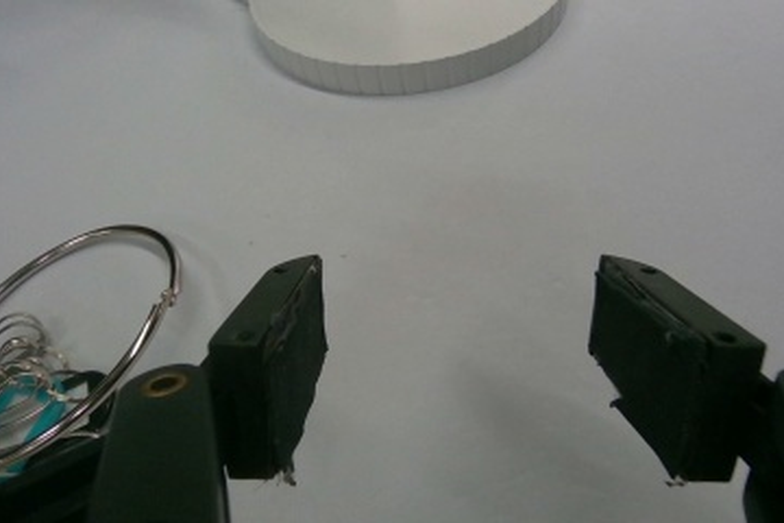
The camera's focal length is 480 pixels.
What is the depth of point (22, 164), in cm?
21.4
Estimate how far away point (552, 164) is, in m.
0.184
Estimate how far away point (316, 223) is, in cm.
17.9
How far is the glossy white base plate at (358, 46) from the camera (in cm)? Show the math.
Physical size ≈ 13.3 cm
Edge pixels: (264, 46), (539, 46)
Apparent size = 539 − 264 = 275 px
Depth = focal length × physical size ÷ apparent size = 480 × 13.3 ÷ 275 = 23.2 cm
